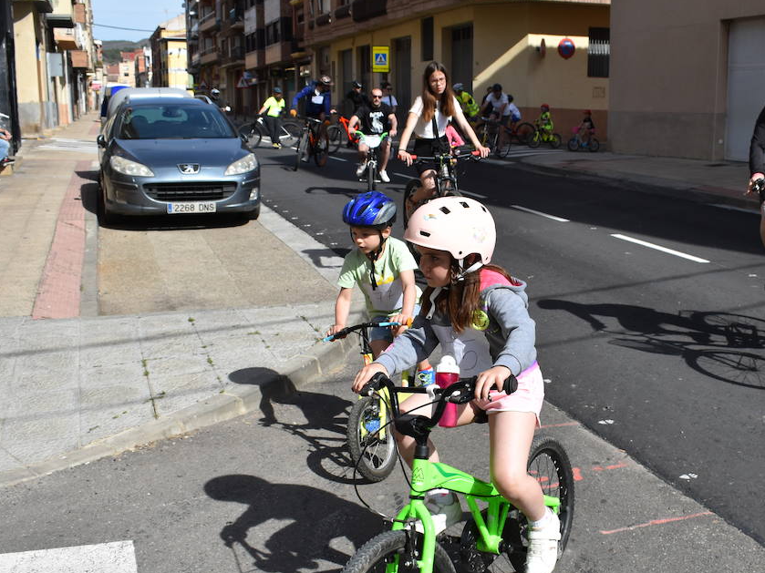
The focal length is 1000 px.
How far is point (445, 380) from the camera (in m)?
3.357
